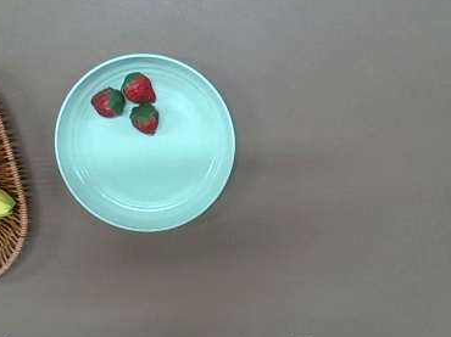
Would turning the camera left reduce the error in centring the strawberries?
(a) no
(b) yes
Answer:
b
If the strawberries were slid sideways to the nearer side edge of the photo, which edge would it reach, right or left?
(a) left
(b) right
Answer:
a
